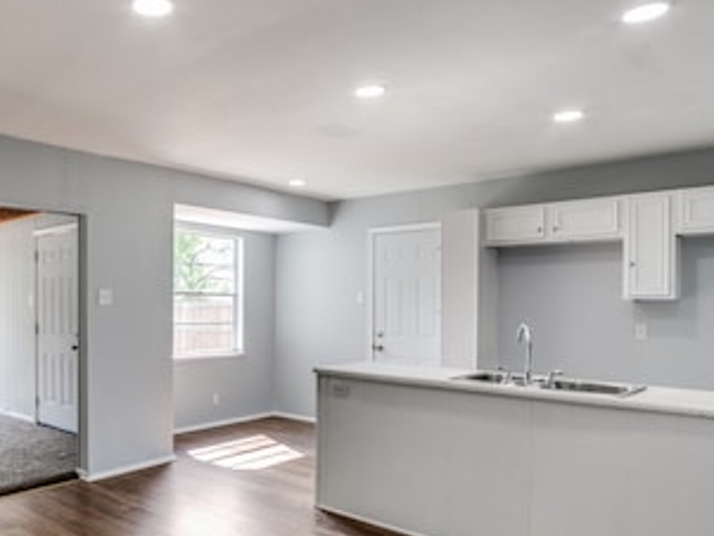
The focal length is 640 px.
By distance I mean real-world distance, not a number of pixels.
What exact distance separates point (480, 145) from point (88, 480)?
151 inches

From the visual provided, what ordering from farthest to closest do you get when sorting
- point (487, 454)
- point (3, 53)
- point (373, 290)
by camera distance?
point (373, 290) > point (487, 454) > point (3, 53)

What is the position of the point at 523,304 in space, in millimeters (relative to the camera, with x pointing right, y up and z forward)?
(1394, -345, 6189)

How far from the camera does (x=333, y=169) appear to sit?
5648 mm

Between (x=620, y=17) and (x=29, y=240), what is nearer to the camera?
(x=620, y=17)

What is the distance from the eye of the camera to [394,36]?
9.52 ft

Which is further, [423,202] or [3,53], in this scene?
[423,202]

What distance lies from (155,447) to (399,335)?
9.32 ft

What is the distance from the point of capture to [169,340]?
5.25 meters

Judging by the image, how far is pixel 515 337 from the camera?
6.24 m

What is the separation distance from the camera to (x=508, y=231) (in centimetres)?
594

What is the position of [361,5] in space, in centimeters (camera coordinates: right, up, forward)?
(-1, 101, 257)

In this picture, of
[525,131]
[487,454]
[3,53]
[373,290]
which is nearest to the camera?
[3,53]

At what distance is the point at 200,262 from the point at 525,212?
330 centimetres

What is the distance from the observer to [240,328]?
725cm

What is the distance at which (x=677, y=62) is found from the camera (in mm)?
3496

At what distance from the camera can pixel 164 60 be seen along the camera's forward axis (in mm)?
2943

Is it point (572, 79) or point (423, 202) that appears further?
point (423, 202)

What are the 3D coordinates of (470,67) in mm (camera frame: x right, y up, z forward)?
(507, 972, 3359)

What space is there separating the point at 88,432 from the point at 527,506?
305 cm

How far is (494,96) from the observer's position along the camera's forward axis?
384cm

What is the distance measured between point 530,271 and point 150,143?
356cm

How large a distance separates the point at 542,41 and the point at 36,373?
18.8 feet
